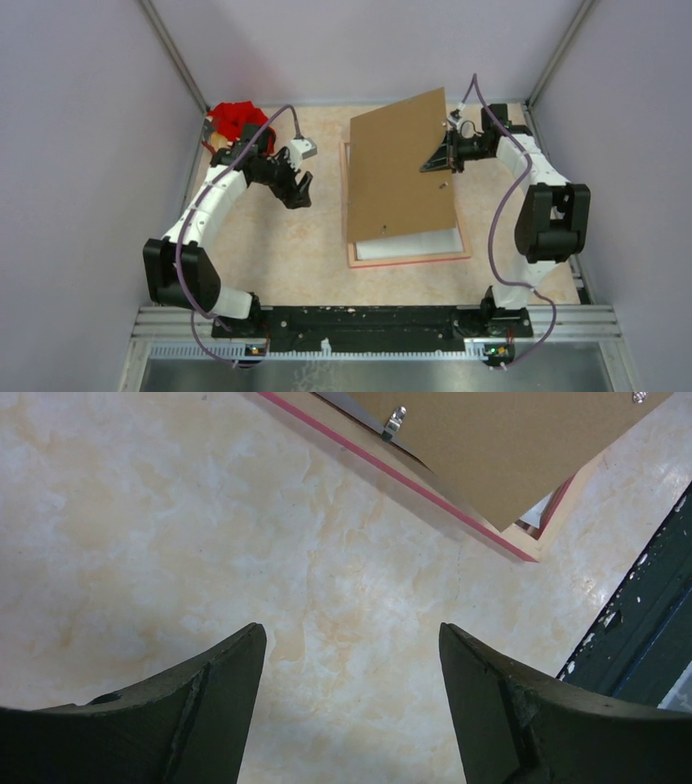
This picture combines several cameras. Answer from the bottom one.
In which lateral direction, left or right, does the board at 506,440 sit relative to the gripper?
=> right
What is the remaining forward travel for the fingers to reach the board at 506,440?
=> 13.3 cm
